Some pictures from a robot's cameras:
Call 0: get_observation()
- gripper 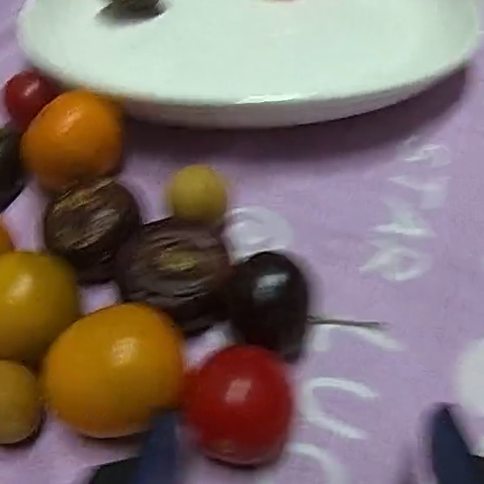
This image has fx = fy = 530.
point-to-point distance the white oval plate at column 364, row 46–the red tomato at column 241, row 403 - 0.218 m
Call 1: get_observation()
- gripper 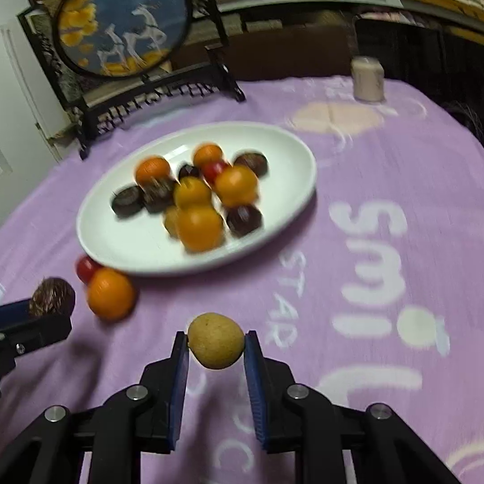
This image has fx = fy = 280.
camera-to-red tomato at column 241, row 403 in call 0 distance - 0.126 m
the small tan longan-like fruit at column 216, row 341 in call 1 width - 0.023 m
